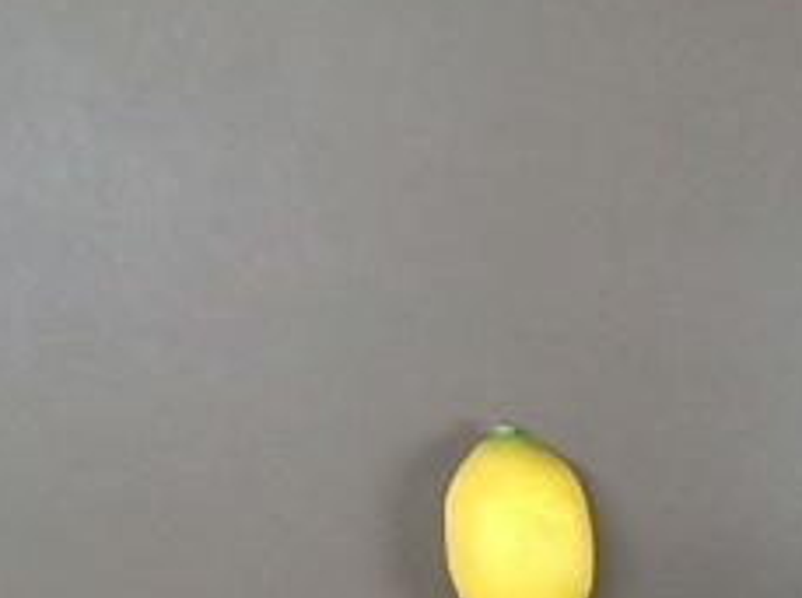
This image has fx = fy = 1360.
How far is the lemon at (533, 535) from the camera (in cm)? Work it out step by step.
Real size ≈ 6.4 cm
Opposite edges: (443, 535), (597, 535)
Size in pixels = 597 − 443 = 154 px
Distance from the camera = focal length × real size / size in pixels = 1360 × 6.4 / 154 = 56.5 cm
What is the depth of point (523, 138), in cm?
61.3
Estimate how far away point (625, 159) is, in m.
0.61
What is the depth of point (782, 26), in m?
0.61
